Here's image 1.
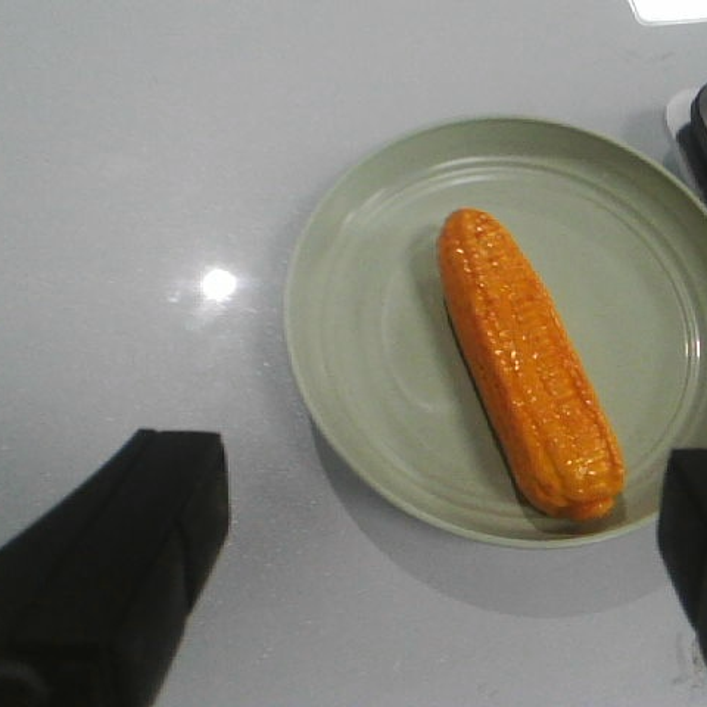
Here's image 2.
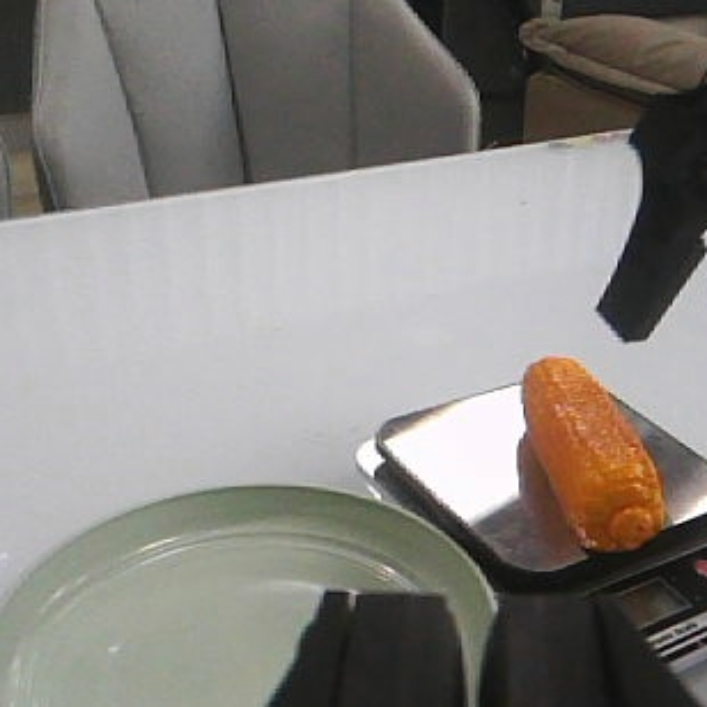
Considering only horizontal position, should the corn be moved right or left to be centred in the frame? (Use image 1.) Left.
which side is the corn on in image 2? Right.
